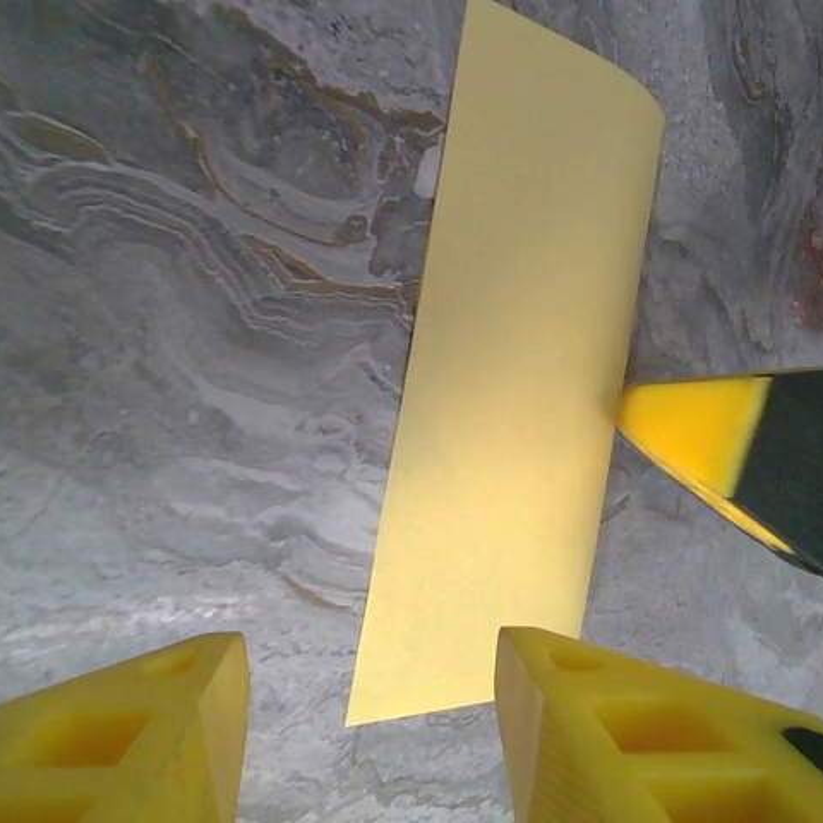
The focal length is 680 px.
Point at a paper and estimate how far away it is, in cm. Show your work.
Pixel: (546, 189)
Endpoints: (458, 704), (570, 43)
Span in the image = sqrt((570 - 458)^2 + (704 - 43)^2) = 670 px
Real span: about 20.5 cm
Depth = focal length * real span / span in the image = 680 * 20.5 / 670 = 20.8 cm
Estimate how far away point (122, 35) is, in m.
0.119
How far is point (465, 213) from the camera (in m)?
0.178
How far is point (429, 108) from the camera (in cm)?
16.5
